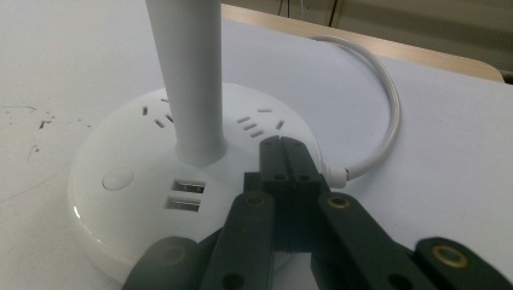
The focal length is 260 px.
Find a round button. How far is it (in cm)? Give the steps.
Location: (117, 179)
Edges: (103, 178), (132, 178)
Size in the image = 132 − 103 = 29 px
True size ≈ 1.2 cm
Depth = focal length × true size / size in the image = 260 × 1.2 / 29 = 10.8 cm
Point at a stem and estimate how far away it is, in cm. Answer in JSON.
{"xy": [186, 77], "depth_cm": 9.0}
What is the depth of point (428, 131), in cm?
19.1
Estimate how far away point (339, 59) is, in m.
0.260
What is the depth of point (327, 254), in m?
0.065
